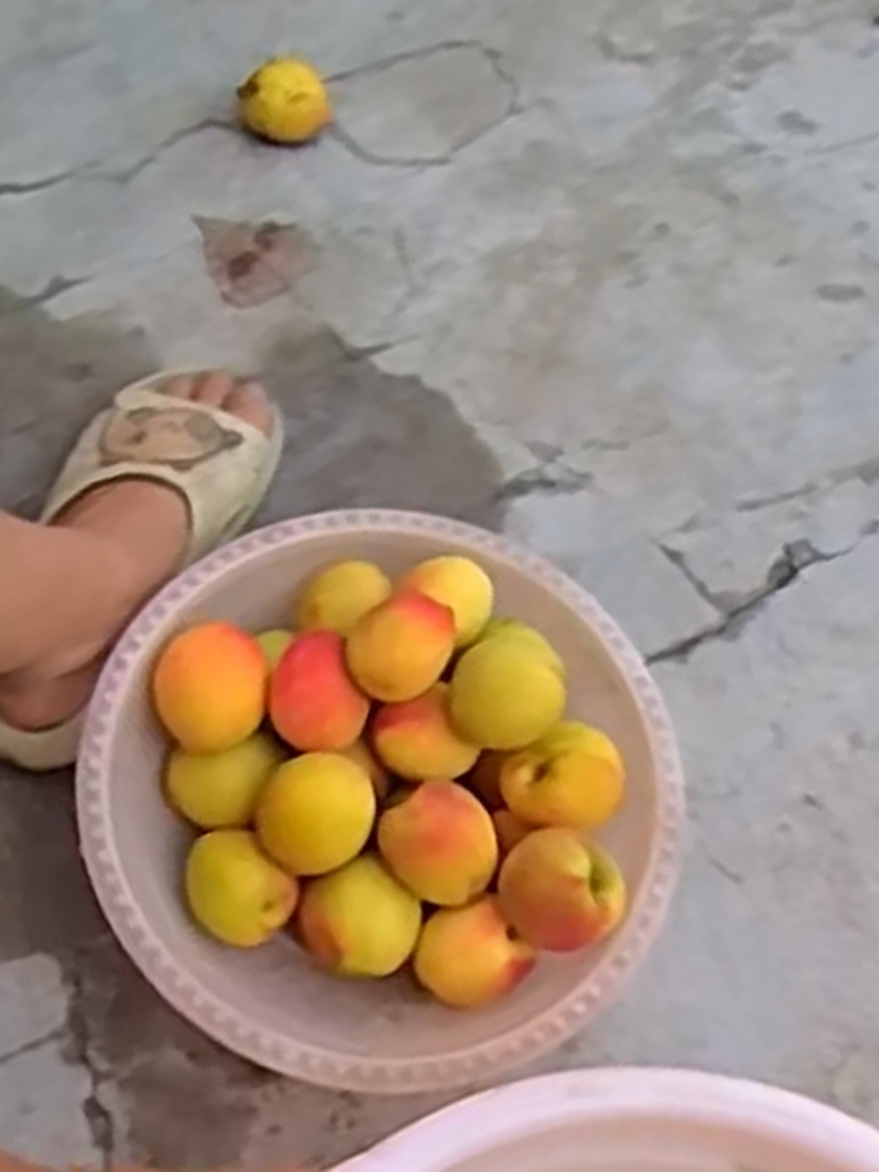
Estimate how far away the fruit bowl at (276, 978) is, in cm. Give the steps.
Edge pixels: (76, 802), (686, 802)
True size ≈ 29.5 cm
Size in pixels = 686 - 76 = 610 px
Focal length ≈ 1430 px
Distance = focal length × true size / size in pixels = 1430 × 29.5 / 610 = 69.2 cm
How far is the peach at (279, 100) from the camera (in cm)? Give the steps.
Edge pixels: (237, 102), (330, 102)
True size ≈ 6.1 cm
Size in pixels = 330 - 237 = 93 px
Distance = focal length × true size / size in pixels = 1430 × 6.1 / 93 = 93.8 cm
